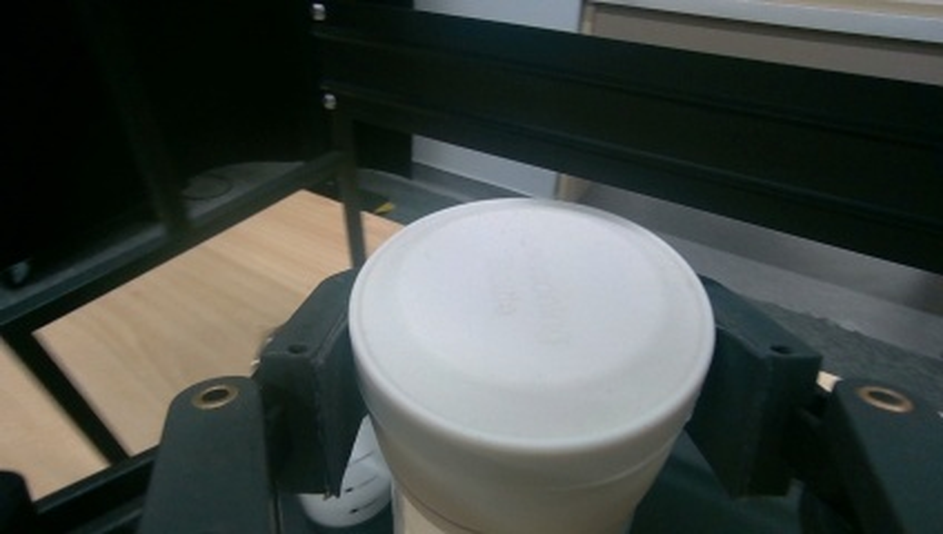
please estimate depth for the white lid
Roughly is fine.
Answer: 8 centimetres.
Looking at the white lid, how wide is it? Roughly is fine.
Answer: 6 centimetres.
